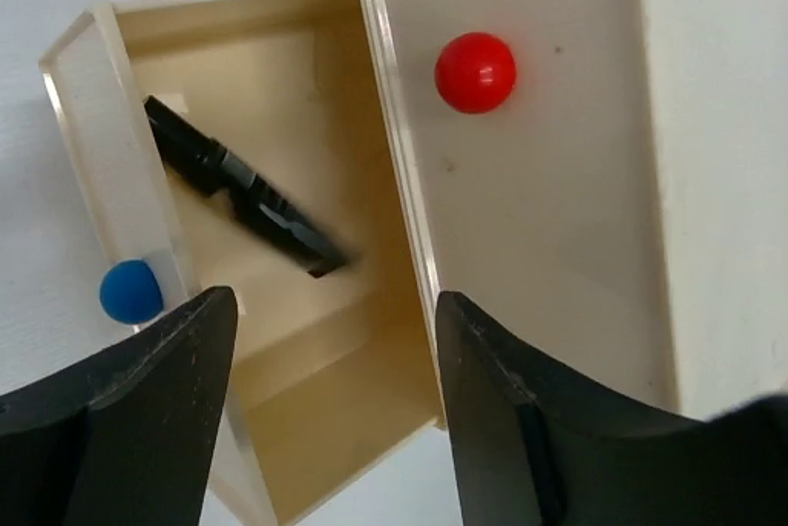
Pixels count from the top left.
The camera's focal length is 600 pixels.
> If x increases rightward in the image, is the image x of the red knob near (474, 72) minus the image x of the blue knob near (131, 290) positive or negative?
Positive
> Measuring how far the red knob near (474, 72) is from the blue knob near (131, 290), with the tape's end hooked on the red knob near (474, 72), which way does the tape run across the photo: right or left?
Left
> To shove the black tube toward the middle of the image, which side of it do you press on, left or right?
Left
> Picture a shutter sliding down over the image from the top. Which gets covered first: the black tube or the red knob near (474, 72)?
The red knob
